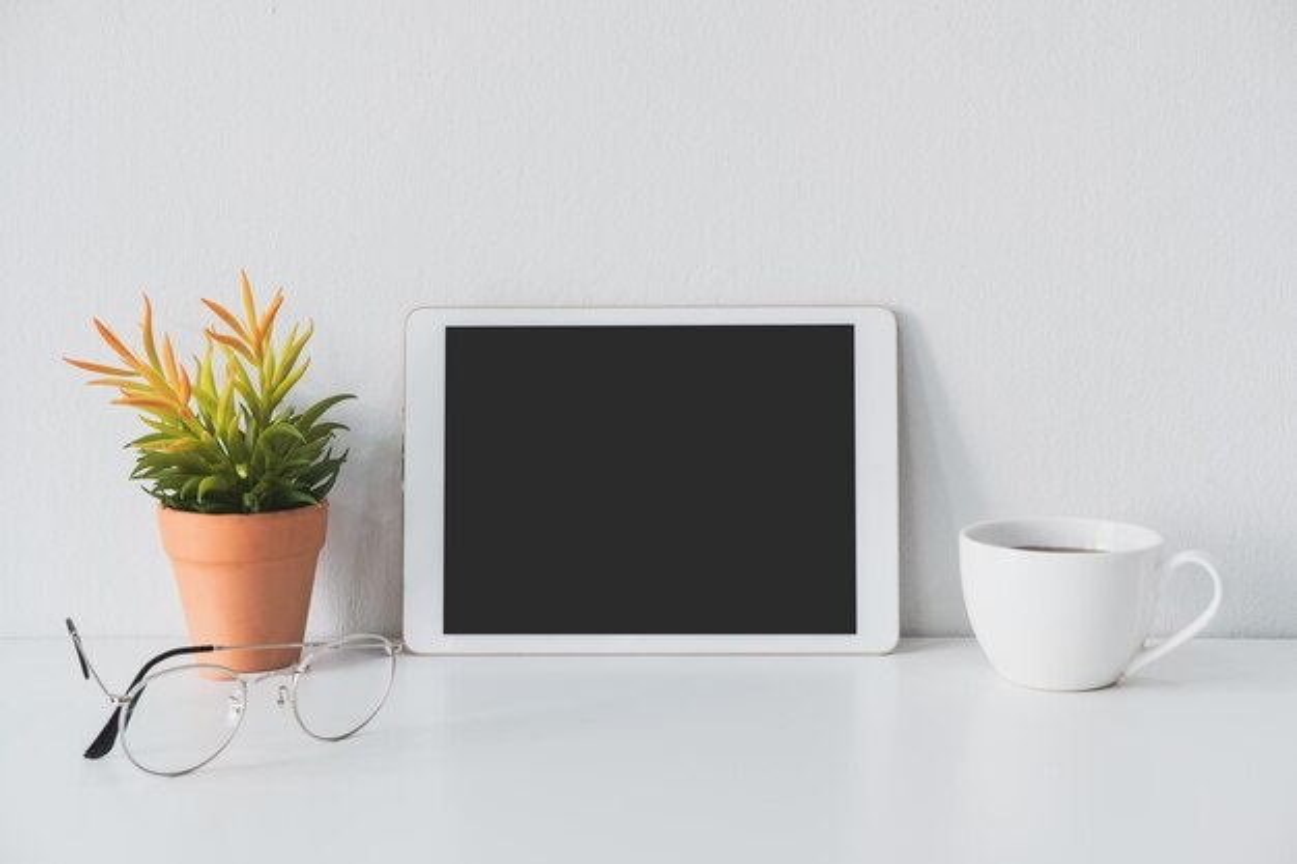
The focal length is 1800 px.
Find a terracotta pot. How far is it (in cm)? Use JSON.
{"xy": [245, 579], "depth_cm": 83.7}
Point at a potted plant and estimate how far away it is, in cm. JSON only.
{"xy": [231, 473], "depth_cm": 84.5}
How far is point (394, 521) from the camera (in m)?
0.915
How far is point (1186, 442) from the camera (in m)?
0.903
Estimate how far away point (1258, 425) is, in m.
0.901
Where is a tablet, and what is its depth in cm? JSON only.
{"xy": [649, 481], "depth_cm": 89.4}
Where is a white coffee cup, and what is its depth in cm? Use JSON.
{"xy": [1070, 597], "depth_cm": 80.8}
